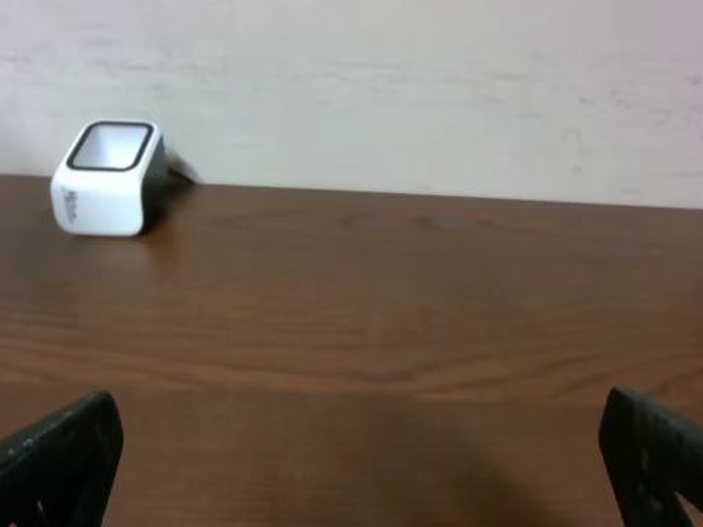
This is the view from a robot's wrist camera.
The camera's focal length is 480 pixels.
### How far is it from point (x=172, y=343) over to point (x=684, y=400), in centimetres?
about 36.8 cm

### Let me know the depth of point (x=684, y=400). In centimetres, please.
about 32.8 cm

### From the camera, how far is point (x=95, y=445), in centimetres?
about 8.5 cm

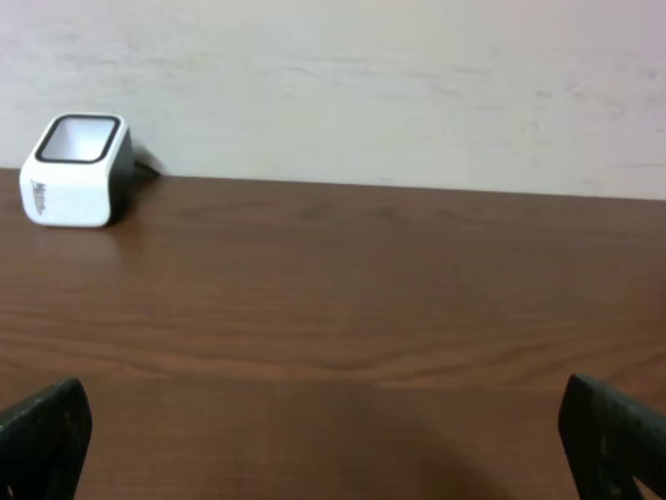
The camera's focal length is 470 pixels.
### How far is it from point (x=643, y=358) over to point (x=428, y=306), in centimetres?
about 16.7 cm

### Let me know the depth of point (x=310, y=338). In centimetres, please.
about 35.6 cm

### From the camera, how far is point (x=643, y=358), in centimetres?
about 36.5 cm

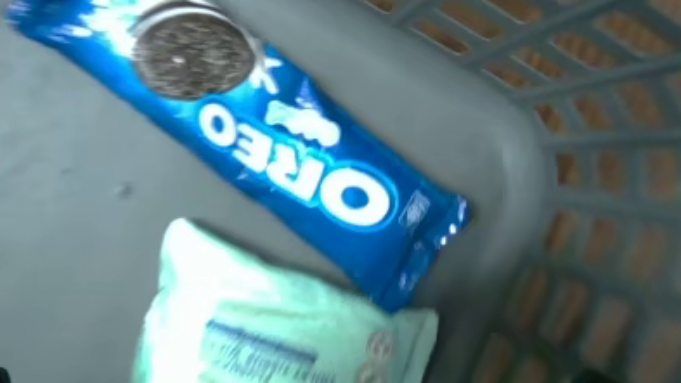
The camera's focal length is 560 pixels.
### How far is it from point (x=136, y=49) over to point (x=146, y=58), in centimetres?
about 0.5 cm

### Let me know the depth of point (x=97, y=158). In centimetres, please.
about 23.0 cm

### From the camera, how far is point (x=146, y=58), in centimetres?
about 20.7 cm

